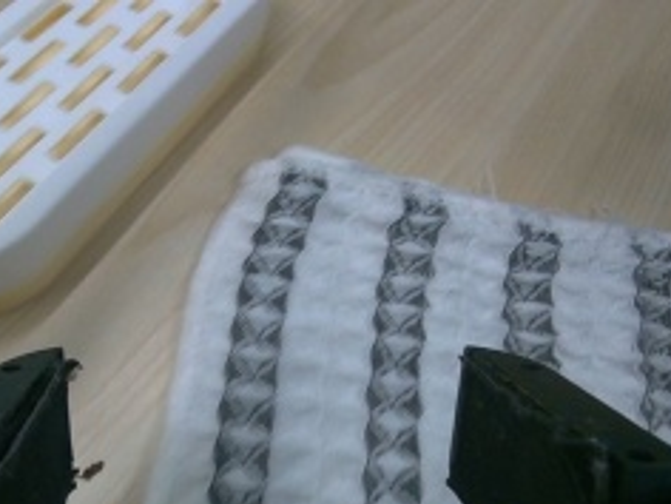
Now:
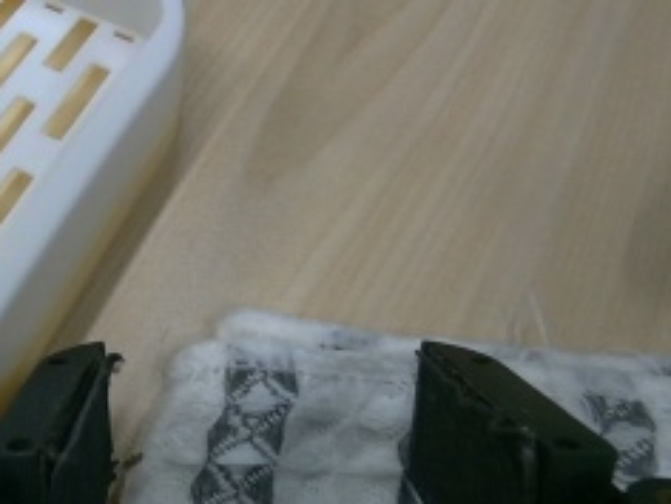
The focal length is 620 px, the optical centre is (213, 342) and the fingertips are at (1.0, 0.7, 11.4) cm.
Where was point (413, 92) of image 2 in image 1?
[426, 47]
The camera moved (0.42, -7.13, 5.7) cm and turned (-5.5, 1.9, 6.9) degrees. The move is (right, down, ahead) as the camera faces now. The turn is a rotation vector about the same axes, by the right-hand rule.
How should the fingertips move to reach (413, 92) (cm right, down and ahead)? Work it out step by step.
Same point in image 1: (426, 47)
Lens distortion: small
Corrected for the turn = (426, 47) rotated by (5.5, -1.9, -6.9) degrees = (372, -50)
Parallax in y = -50 - 92 = -142 px
Pixels from centre = -50 - 342 = -392 px
Depth = (focal length · move down - pixels from centre · move ahead) / parallax = (620 · (-7.13) - (-392) · 5.7) / (-142) = (-4420.6 - (-2234.4)) / (-142) = -2186.2 / (-142) = 15.4 cm
Right of the camera = (x - centre x) · depth / focal length = (413 - 213) · 15.4 / 620 = 5.0 cm
Down from the camera = (y - centre y) · depth / focal length = (92 - 342) · 15.4 / 620 = -6.2 cm
Offset = (right, down, depth) - fingertips = (5.0, -6.2, 15.4) - (1.0, 0.7, 11.4) = (4.0, -6.9, 4.0) cm
Would the fingertips close on that exact spot? no
